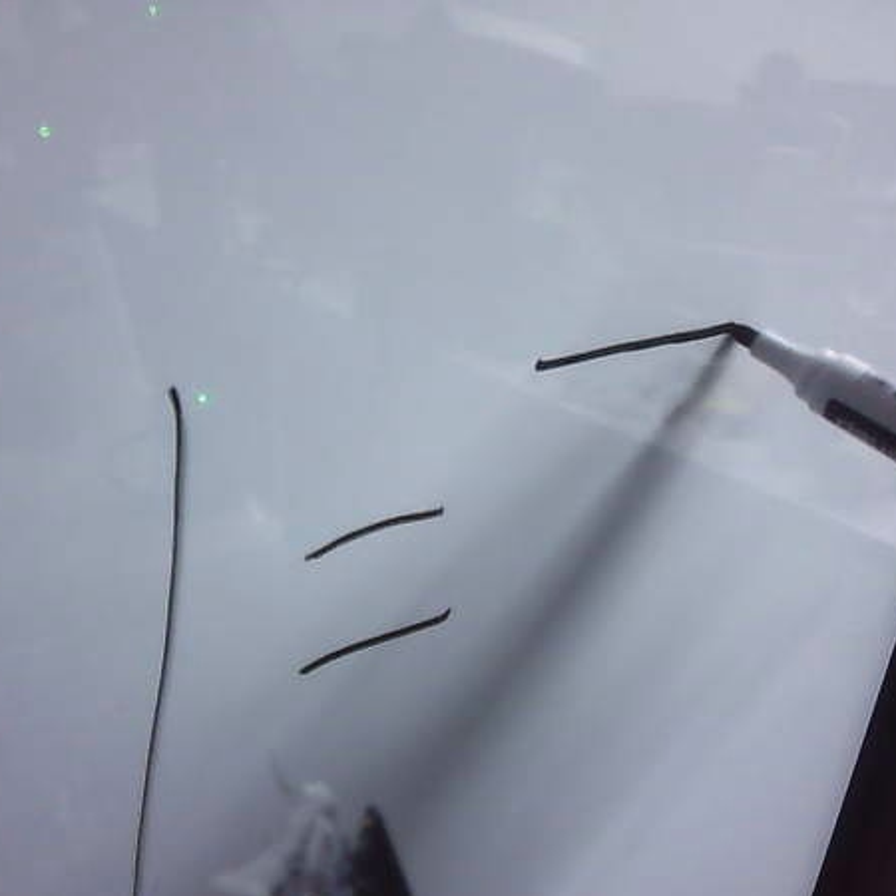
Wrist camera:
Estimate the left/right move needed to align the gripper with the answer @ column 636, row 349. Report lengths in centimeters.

right by 5.6 centimeters

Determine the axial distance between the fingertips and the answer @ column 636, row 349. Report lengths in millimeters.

136 millimeters

